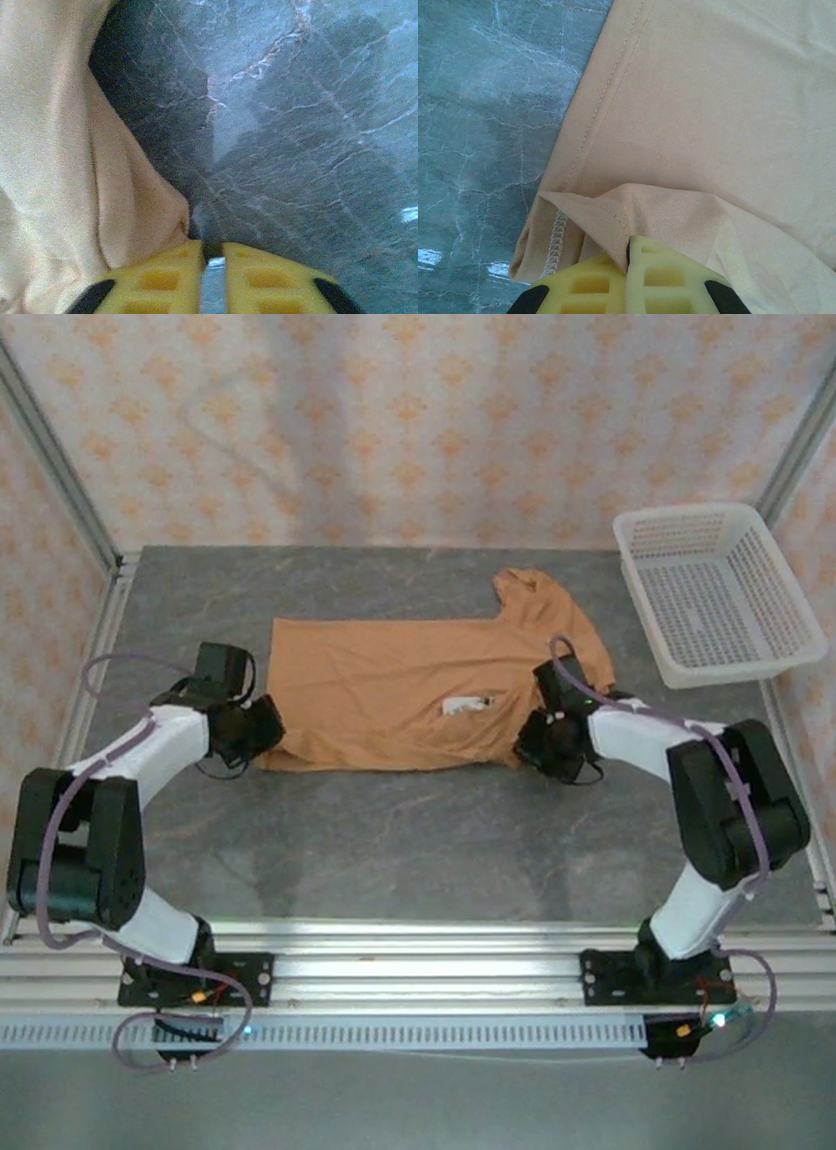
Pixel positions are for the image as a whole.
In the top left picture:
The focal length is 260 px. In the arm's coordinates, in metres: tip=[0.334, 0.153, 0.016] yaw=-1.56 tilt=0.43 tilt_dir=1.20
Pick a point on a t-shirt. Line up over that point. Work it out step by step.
T-shirt: at (46, 131)
Spot straight below the gripper: (212, 250)
Error right in the image ≈ -0.030 m
Error up in the image ≈ 0.048 m
Image right, in the arm's axes = (cos(yaw), sin(yaw)) = (cos(-1.56), sin(-1.56)) = (0.011, -1.000)
Image up, in the arm's axes = (-sin(yaw), cos(yaw)) = (1.000, 0.011)
Move = error right × image right + error up × image up = -0.030 × (0.011, -1.000) + 0.048 × (1.000, 0.011) = (0.048, 0.031) m
New position = tip + move = (0.334, 0.153) + (0.048, 0.031) = (0.382, 0.184) m
Distance to move = √(0.048² + 0.031²) = 0.057 m
Already lined up (within 0.02 m)? 0.057 ≥ 0.02, so no
